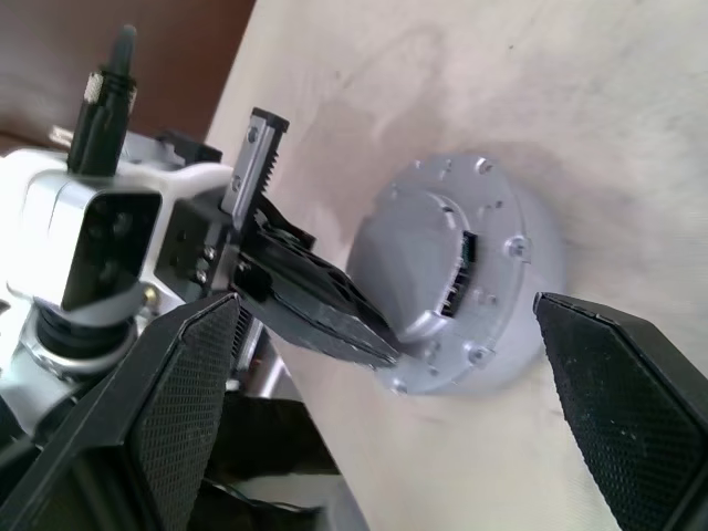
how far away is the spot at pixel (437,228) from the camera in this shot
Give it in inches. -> It's roughly 5.9 in from the lens.
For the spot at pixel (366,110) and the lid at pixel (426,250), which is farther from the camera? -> The spot at pixel (366,110), it's more distant.
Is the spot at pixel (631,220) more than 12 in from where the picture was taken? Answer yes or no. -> no
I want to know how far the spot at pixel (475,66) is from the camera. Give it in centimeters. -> I'd estimate 21.7 cm.
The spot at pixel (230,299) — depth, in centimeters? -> About 9.9 cm from the camera.
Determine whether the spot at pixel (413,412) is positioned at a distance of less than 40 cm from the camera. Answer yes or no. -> yes
